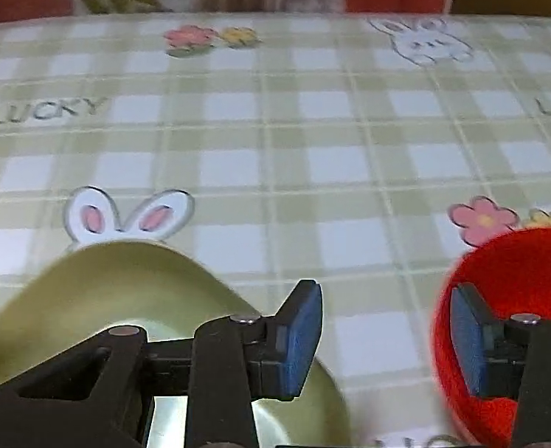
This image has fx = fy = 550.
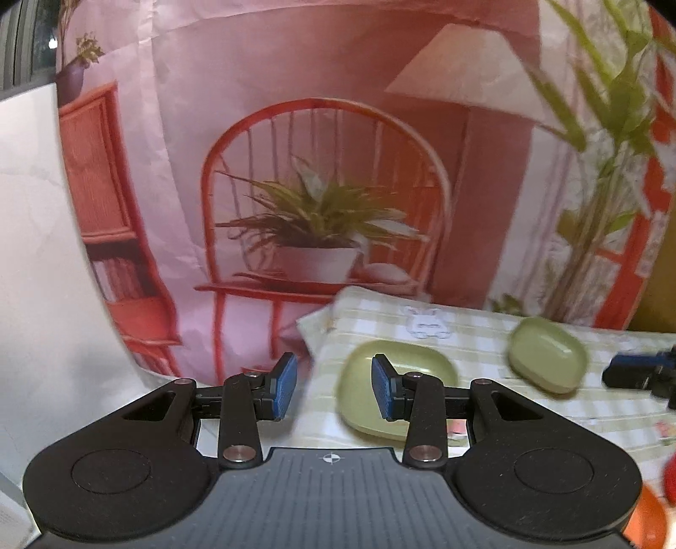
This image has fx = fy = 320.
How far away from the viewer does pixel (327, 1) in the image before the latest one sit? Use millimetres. 529 mm.
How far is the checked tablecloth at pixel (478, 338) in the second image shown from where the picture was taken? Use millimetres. 475 mm.
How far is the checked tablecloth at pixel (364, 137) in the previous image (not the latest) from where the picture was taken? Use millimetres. 360 mm.
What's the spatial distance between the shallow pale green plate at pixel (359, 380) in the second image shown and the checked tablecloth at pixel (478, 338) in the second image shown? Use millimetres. 221 mm.
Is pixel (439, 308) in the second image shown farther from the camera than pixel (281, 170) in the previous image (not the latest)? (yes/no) Yes.
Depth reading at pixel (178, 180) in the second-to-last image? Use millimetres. 330 mm.
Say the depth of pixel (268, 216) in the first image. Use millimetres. 312 mm.
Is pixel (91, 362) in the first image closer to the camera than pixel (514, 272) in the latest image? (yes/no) Yes.
